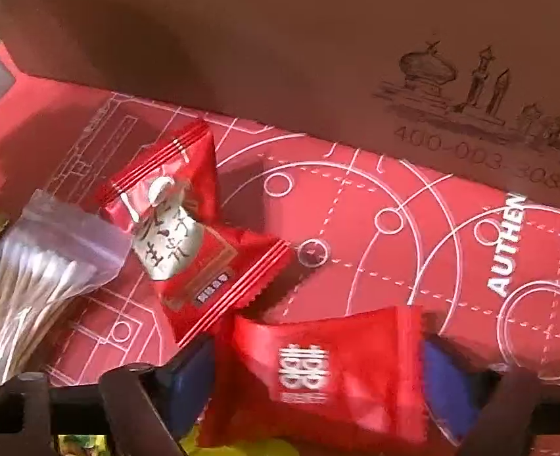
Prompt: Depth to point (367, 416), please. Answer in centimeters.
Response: 14.1 centimeters.

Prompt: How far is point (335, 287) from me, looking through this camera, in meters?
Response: 0.178 meters.

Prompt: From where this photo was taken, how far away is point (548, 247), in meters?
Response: 0.177 meters.

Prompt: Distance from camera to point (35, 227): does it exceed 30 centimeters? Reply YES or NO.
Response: NO.

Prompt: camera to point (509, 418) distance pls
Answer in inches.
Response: 2.8 inches.

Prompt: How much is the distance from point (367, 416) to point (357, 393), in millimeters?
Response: 8 millimeters.

